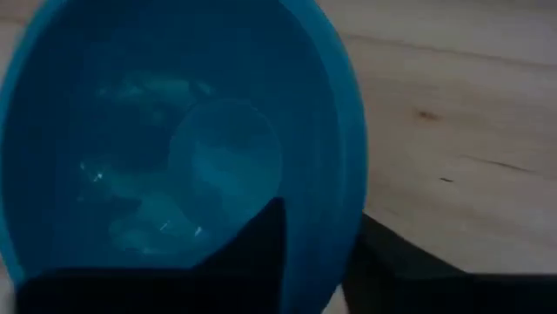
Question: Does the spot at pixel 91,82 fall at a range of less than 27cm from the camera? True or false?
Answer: true

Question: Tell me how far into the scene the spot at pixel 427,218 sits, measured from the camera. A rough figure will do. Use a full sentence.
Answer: Judging by eye, the spot at pixel 427,218 is 13cm from the camera.

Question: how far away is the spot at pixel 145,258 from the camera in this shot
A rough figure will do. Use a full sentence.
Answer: Judging by eye, the spot at pixel 145,258 is 13cm from the camera.

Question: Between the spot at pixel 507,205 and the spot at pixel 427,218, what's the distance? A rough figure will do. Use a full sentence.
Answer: As the crow flies, the spot at pixel 507,205 to the spot at pixel 427,218 is 3cm.

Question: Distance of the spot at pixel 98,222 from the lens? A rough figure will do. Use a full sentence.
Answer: The camera sees the spot at pixel 98,222 at a depth of 14cm.

